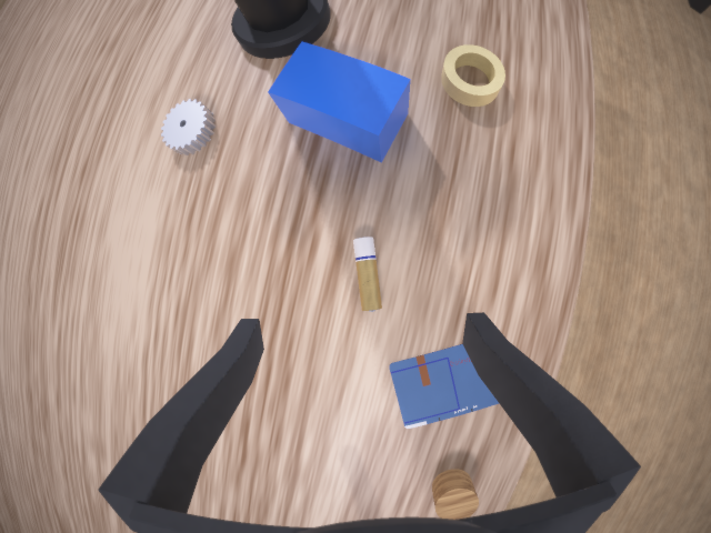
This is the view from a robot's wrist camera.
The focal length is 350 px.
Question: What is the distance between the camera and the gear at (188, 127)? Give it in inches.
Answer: 10.0 inches.

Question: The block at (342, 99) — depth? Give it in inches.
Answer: 8.1 inches.

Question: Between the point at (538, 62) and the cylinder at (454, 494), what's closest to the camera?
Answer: The cylinder at (454, 494).

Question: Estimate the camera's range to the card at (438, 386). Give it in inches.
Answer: 9.6 inches.

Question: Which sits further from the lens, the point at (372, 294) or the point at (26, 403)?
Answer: The point at (26, 403).

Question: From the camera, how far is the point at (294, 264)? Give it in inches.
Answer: 10.2 inches.

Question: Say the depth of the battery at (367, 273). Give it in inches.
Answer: 9.4 inches.

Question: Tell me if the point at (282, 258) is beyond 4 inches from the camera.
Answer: Yep.

